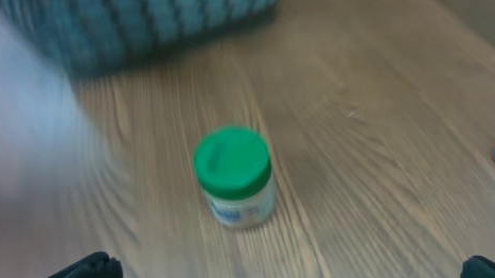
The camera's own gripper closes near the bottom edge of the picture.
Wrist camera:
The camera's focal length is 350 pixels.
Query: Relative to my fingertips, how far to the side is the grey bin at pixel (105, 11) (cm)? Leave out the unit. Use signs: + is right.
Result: -23.2
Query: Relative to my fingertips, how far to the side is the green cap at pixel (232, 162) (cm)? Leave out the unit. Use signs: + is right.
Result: -5.6
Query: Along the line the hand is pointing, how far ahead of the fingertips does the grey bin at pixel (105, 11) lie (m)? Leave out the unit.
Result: 0.365
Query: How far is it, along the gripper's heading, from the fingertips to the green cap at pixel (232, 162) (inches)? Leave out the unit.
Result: 7.4
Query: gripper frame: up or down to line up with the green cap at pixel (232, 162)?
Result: down
